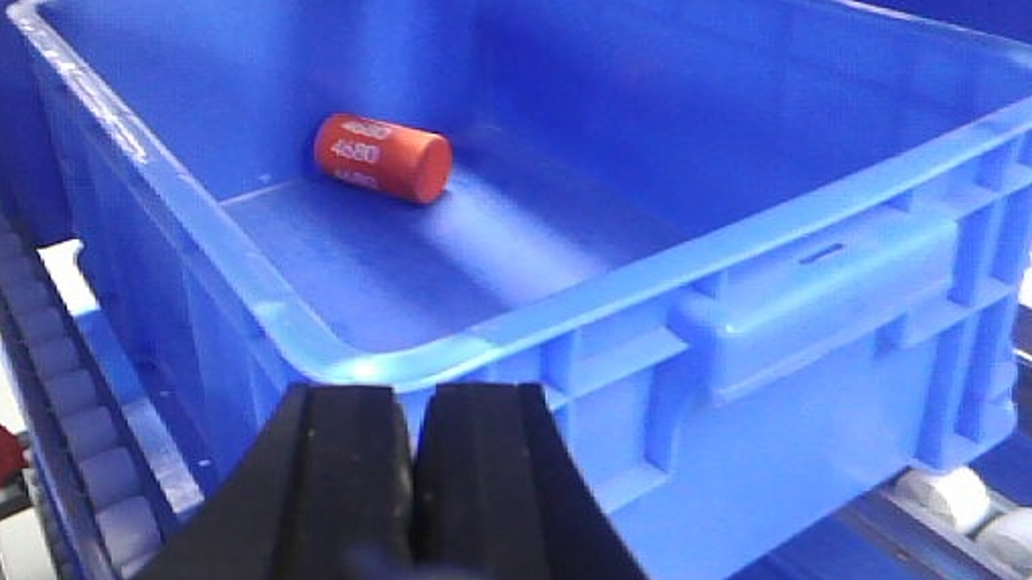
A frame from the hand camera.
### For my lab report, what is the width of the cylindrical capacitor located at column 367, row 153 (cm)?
approximately 4.4 centimeters

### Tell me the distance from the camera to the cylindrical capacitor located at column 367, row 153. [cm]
approximately 63.9 centimeters

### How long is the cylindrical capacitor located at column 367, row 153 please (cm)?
approximately 9.2 centimeters

